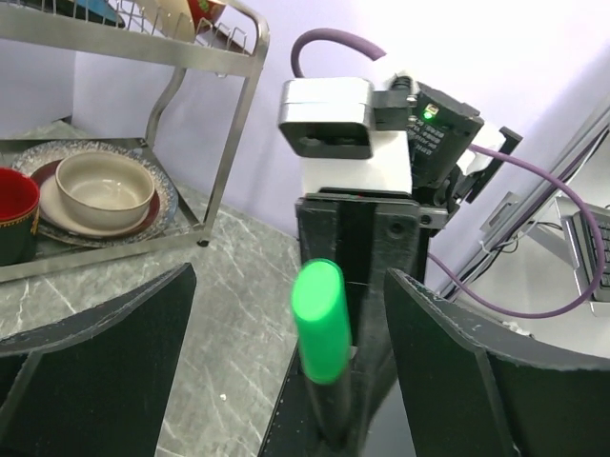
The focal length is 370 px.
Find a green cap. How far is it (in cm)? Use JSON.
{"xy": [318, 289], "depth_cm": 11.2}
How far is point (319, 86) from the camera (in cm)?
16.3
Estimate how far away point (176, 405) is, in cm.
48.4
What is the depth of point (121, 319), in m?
0.091
